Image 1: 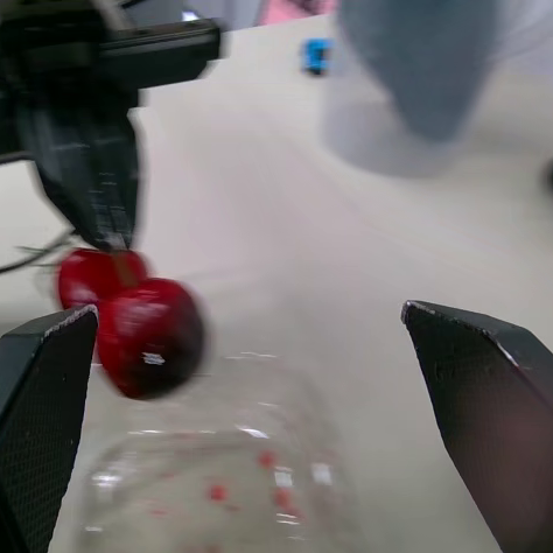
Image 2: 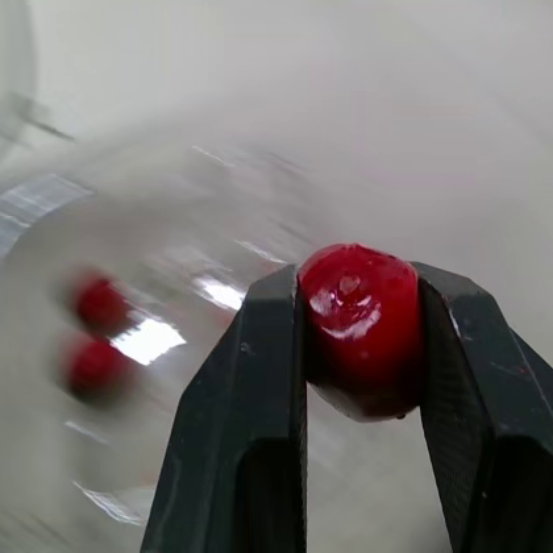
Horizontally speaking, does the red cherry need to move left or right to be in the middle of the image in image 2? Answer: left
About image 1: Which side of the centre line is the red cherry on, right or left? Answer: left
